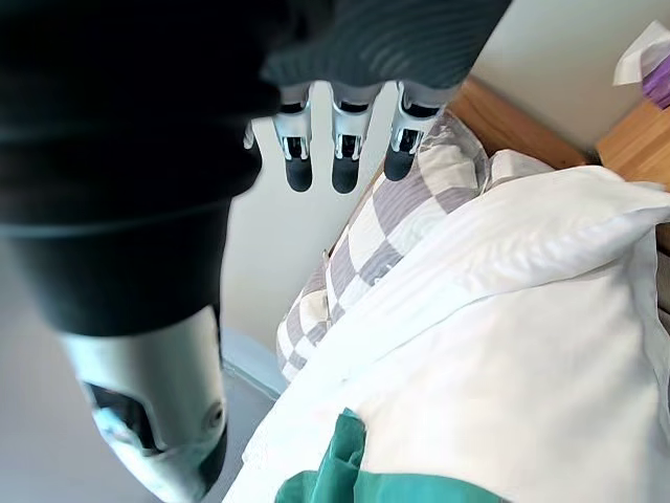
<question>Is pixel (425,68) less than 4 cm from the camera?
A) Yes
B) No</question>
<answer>B) No</answer>
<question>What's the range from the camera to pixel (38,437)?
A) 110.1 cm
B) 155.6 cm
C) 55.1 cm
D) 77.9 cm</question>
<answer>A) 110.1 cm</answer>
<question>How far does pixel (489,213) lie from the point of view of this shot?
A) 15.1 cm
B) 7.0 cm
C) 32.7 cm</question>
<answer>C) 32.7 cm</answer>
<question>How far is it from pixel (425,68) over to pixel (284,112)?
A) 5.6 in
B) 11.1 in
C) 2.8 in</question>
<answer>C) 2.8 in</answer>
